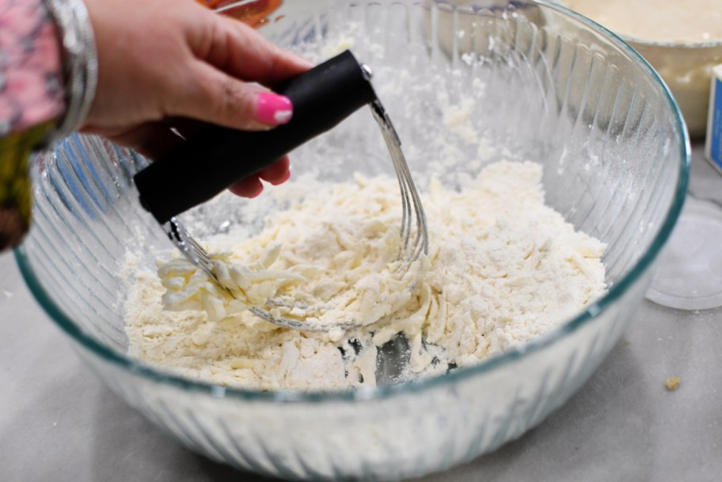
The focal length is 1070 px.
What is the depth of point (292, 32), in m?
0.562
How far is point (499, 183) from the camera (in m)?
0.538
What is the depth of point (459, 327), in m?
0.466
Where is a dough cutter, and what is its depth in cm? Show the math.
Pixel: (262, 150)
Edges: (143, 207), (393, 126)
Span in the image = √((393 − 143)² + (207 − 126)²) = 263 px
Actual span ≈ 10.5 cm
Depth = focal length × actual span ÷ span in the image = 1070 × 10.5 ÷ 263 = 42.7 cm
